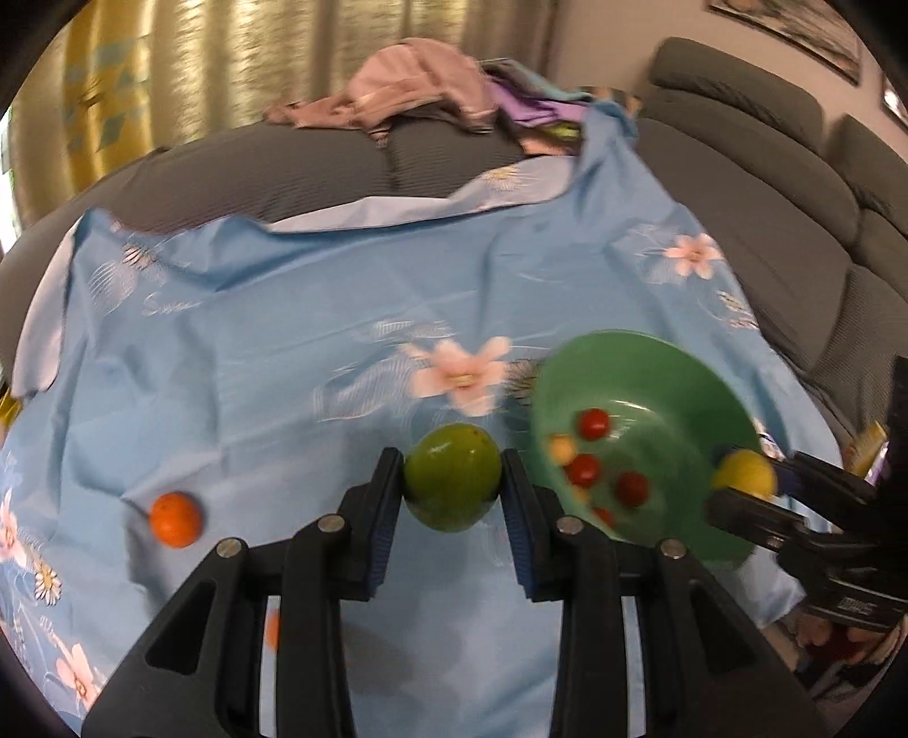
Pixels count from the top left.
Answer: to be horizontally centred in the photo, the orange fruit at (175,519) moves right.
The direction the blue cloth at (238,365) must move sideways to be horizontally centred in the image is right.
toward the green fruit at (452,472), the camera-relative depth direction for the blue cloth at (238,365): closer
